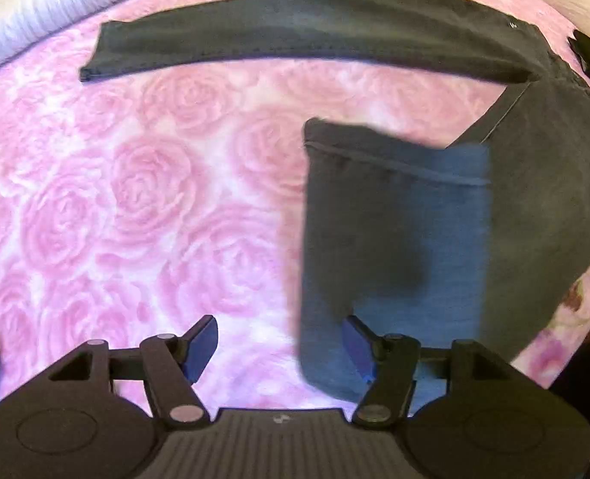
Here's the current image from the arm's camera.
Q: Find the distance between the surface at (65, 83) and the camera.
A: 0.35m
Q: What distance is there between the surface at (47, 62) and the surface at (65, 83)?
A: 0.12m
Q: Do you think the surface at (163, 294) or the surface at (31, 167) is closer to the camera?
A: the surface at (163, 294)
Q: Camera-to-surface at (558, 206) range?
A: 0.28m
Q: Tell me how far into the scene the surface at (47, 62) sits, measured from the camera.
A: 0.37m
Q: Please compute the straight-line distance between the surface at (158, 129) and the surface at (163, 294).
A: 0.19m
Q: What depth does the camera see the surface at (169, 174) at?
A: 0.30m
